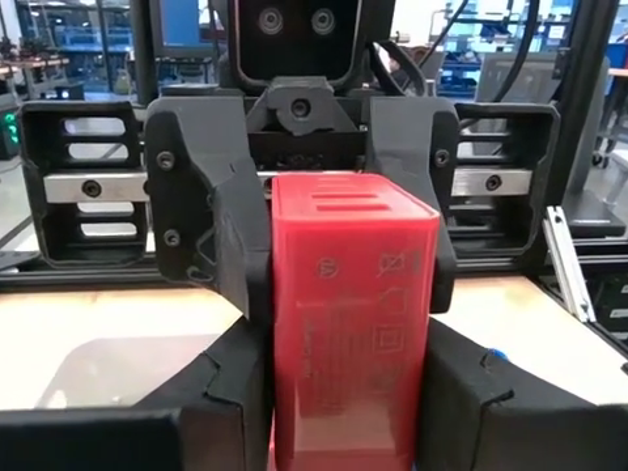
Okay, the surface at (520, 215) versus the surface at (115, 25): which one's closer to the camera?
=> surface at (520, 215)
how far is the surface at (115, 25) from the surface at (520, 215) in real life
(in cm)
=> 536.7
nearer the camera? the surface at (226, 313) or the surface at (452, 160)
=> surface at (452, 160)
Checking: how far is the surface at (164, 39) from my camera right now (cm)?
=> 81.5
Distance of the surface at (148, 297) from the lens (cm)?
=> 51.1
